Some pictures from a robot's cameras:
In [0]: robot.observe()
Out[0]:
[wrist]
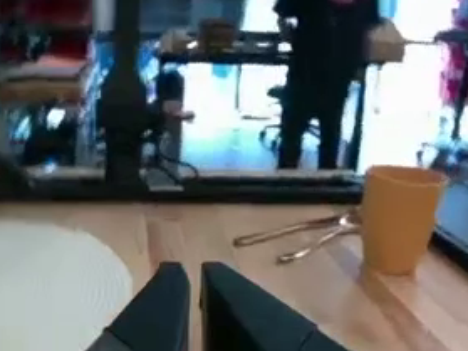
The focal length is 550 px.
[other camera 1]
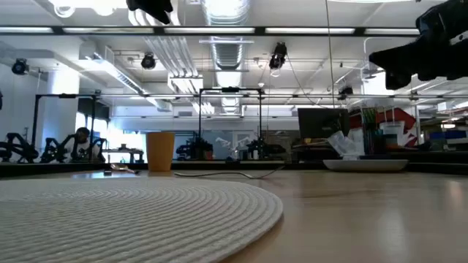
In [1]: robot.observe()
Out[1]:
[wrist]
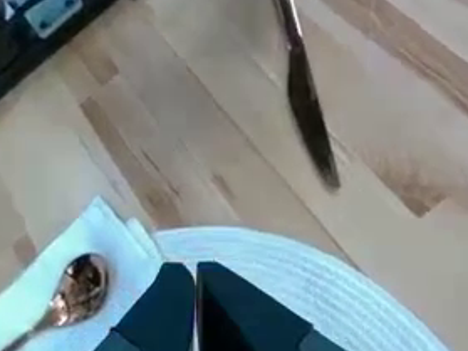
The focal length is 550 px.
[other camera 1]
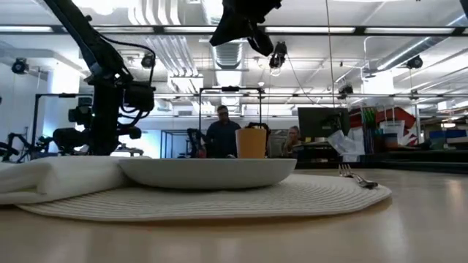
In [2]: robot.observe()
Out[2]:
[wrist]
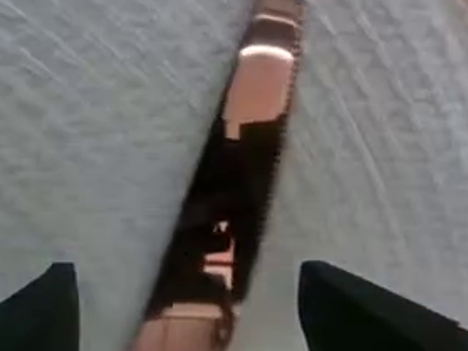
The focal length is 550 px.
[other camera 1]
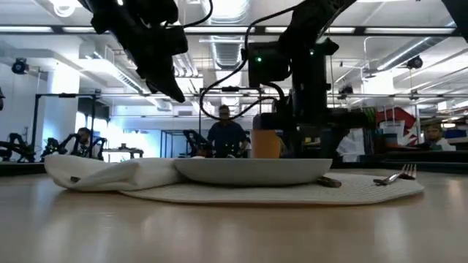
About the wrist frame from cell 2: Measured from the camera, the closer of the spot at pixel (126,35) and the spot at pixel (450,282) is the spot at pixel (126,35).
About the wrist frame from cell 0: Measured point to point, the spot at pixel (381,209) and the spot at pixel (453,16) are 468 centimeters apart.
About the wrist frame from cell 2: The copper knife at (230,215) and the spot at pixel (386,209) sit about 3 centimeters from each other.
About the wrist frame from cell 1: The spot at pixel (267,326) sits 8 centimeters from the camera.
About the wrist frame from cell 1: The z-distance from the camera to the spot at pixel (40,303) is 40 centimeters.
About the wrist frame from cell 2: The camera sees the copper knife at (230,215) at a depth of 11 centimeters.
